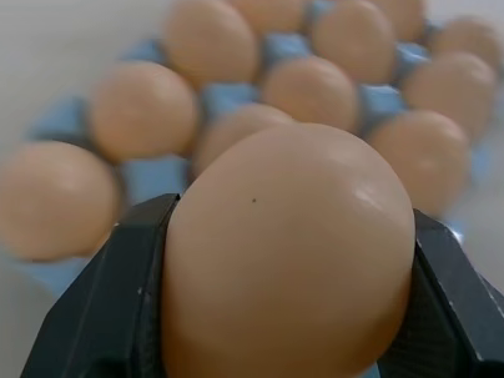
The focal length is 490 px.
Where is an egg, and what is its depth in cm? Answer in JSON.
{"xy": [291, 235], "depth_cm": 6.8}
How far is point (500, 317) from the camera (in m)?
0.06
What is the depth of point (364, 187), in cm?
7.2
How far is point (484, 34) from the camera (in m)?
0.24
